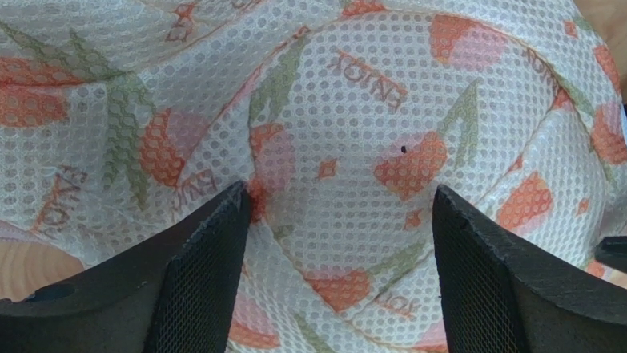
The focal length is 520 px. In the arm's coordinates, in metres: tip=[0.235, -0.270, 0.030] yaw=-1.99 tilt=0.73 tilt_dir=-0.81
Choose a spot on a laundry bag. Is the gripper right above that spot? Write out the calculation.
Laundry bag: at (146, 21)
Going straight down, the gripper lands at: (337, 199)
Gap right in the picture ≈ -0.048 m
Gap up in the picture ≈ 0.050 m
Picture right, in the arm's axes = (cos(yaw), sin(yaw)) = (cos(-1.99), sin(-1.99)) = (-0.407, -0.913)
Picture up, in the arm's axes = (-sin(yaw), cos(yaw)) = (0.913, -0.407)
Move = gap right × picture right + gap up × picture up = -0.048 × (-0.407, -0.913) + 0.050 × (0.913, -0.407) = (0.065, 0.023) m
Goal = tip + move = (0.235, -0.270) + (0.065, 0.023) = (0.300, -0.247) m
Length of the move = √(0.065² + 0.023²) = 0.069 m
Lined up (within 0.02 m)? 0.069 ≥ 0.02, so no
